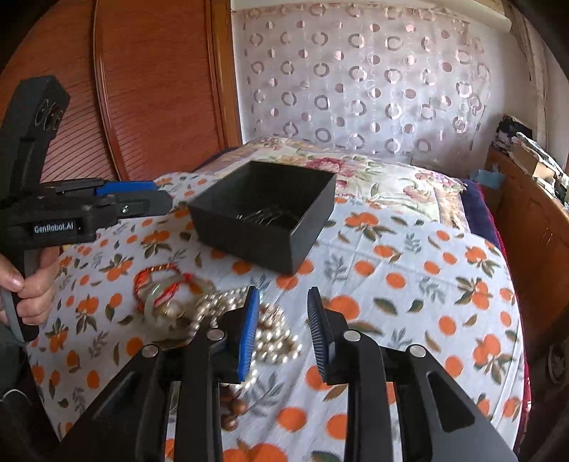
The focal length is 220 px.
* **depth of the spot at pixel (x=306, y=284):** 8in
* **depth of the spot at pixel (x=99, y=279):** 8in
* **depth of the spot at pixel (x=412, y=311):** 7in
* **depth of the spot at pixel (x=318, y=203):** 8in
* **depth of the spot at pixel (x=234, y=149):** 49in
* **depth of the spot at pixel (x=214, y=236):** 9in
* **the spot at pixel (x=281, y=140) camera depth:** 51in
